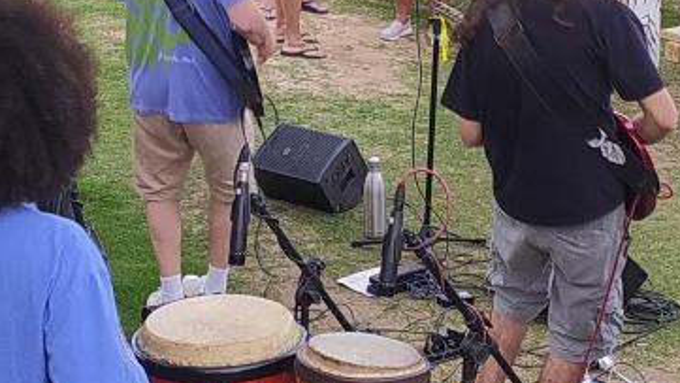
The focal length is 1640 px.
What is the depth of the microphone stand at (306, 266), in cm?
394.7
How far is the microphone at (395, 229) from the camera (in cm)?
399.8
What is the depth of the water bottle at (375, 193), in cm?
666.4
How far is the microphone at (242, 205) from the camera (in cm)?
414.8
